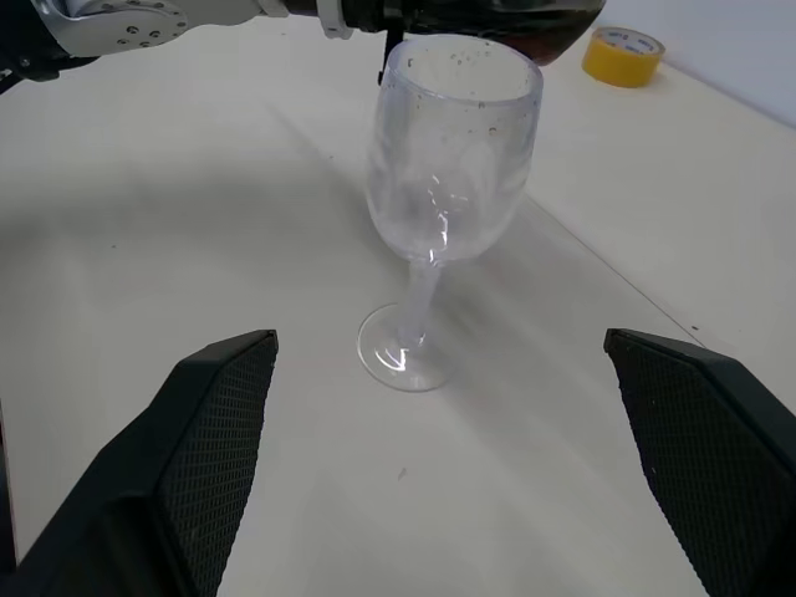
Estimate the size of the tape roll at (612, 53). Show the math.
True size ≈ 9.0 cm
Opposite edges: (588, 44), (655, 69)
Size in the image = √((655 − 588)² + (69 − 44)²) = 72 px
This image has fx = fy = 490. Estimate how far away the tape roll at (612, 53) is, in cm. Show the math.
Distance from the camera = focal length × true size / size in the image = 490 × 9.0 / 72 = 61.2 cm
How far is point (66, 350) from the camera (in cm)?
29.0
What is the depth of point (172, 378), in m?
0.074
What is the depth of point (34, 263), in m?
0.330
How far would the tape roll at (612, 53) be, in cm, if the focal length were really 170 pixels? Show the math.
Distance from the camera = focal length × true size / size in the image = 170 × 9.0 / 72 = 21.2 cm
